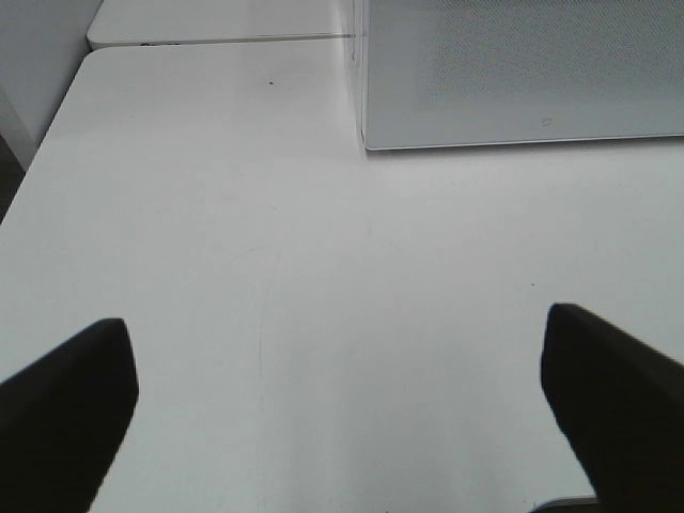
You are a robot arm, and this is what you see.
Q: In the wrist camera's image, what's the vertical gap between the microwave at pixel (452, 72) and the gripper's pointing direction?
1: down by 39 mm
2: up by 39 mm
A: 2
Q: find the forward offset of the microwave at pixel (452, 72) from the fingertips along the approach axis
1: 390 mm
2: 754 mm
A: 1
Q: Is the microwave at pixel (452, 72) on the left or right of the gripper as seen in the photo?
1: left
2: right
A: 2
